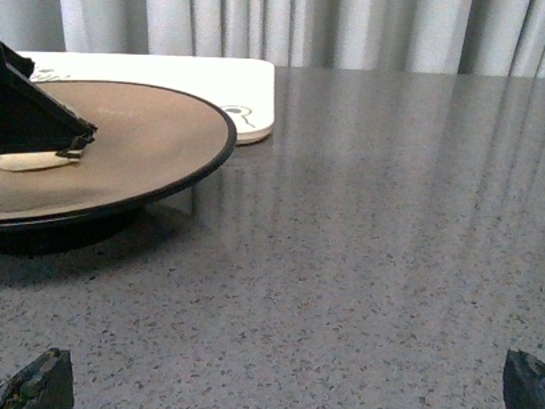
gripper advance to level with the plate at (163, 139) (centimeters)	24.4
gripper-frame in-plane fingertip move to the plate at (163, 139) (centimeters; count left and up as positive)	(5.3, -3.8)
